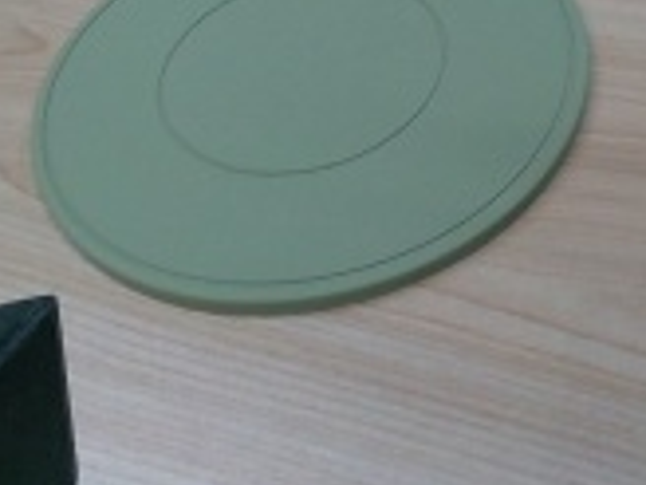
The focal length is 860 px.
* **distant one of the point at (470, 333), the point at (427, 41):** point at (427, 41)
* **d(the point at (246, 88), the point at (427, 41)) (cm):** 5.4
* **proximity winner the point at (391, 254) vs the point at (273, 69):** point at (391, 254)
